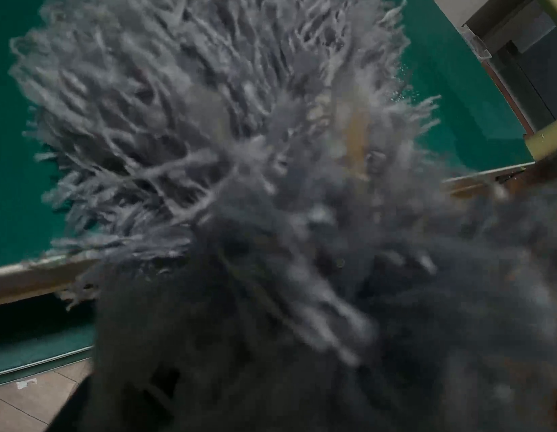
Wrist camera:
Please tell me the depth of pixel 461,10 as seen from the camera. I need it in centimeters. 265.1 cm.
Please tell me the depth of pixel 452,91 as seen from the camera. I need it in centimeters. 27.3 cm.
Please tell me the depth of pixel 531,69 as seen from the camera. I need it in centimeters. 412.7 cm.
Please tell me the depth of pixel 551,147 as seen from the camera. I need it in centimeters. 30.5 cm.
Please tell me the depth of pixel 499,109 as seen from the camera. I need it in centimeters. 32.5 cm.
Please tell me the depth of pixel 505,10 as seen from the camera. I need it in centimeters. 266.7 cm.
